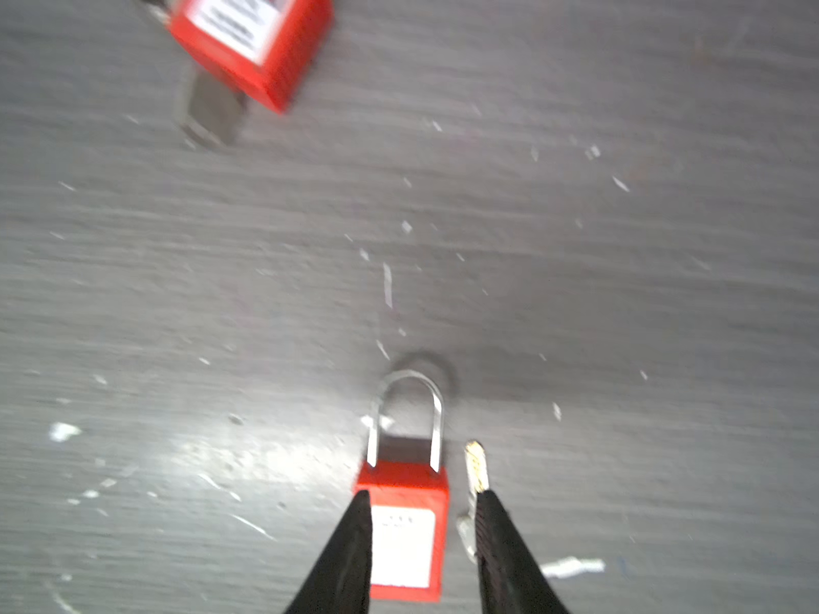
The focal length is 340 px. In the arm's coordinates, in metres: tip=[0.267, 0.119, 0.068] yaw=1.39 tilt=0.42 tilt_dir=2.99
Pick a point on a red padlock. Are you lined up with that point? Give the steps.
Red padlock: pixel (406, 487)
Where the gripper would land: (424, 422)
Offset right in the picture: about -0.007 m
Offset up in the picture: about -0.018 m
Picture right, in the arm's axes = (cos(yaw), sin(yaw)) = (cos(1.39), sin(1.39)) = (0.180, 0.984)
Picture up, in the arm's axes = (-sin(yaw), cos(yaw)) = (-0.984, 0.180)
Move = offset right * picture right + offset up * picture up = -0.007 * (0.180, 0.984) + (-0.018) * (-0.984, 0.180) = (0.016, -0.010) m
Goal = tip + move = (0.267, 0.119) + (0.016, -0.010) = (0.283, 0.109) m
Distance to move = sqrt(0.016^2 + (-0.010)^2) = 0.019 m
Lined up (within 0.02 m)? 0.019 < 0.02, so yes
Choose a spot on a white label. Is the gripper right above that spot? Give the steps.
White label: pixel (403, 538)
Where the gripper would land: (424, 422)
Offset right in the picture: about -0.008 m
Offset up in the picture: about -0.037 m
Picture right, in the arm's axes = (cos(yaw), sin(yaw)) = (cos(1.39), sin(1.39)) = (0.180, 0.984)
Picture up, in the arm's axes = (-sin(yaw), cos(yaw)) = (-0.984, 0.180)
Move = offset right * picture right + offset up * picture up = -0.008 * (0.180, 0.984) + (-0.037) * (-0.984, 0.180) = (0.035, -0.015) m
Goal = tip + move = (0.267, 0.119) + (0.035, -0.015) = (0.302, 0.104) m
Distance to move = sqrt(0.035^2 + (-0.015)^2) = 0.038 m
Lined up (within 0.02 m)? 0.038 >= 0.02, so no
